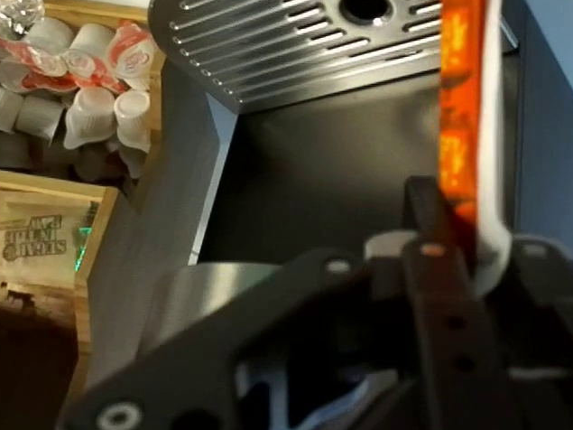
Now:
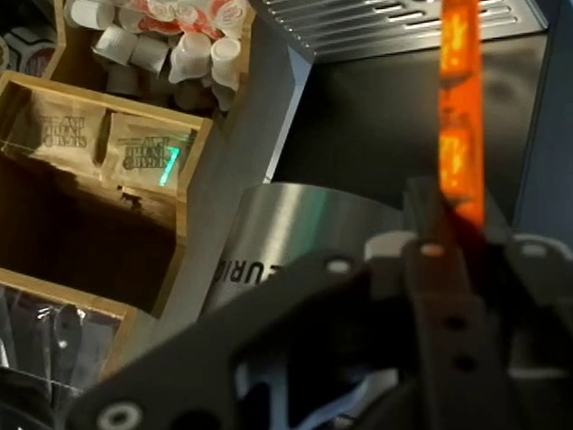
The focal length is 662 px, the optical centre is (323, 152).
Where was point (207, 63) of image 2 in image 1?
[110, 123]
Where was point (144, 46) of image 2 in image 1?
[32, 108]
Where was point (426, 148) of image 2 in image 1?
[380, 201]
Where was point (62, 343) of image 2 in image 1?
out of view
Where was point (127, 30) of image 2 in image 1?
[9, 89]
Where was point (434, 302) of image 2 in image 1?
on the gripper
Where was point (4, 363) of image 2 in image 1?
out of view
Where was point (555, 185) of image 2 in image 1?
[545, 234]
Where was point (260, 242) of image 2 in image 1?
hidden
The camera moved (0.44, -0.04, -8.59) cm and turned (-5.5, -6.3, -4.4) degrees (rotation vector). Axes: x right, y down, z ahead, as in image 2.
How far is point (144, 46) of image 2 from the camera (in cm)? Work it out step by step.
In image 1: (32, 108)
Lens distortion: small
Without the rotation = (32, 108) rotated by (5.5, 6.3, 4.4) degrees = (119, 28)
Shift in x = 119 - 144 = -25 px
Pixels from centre = 119 - 323 = -204 px
Depth = (focal length * move right - pixels from centre * move ahead) / shift = (662 * 0.44 - (-204) * (-8.59)) / (-25) = (291.28 - 1752.36) / (-25) = -1461.08 / (-25) = 58.4 cm
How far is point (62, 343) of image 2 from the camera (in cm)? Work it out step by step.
In image 1: out of view, so can't triangulate
Estimated depth ~ 45.6 cm
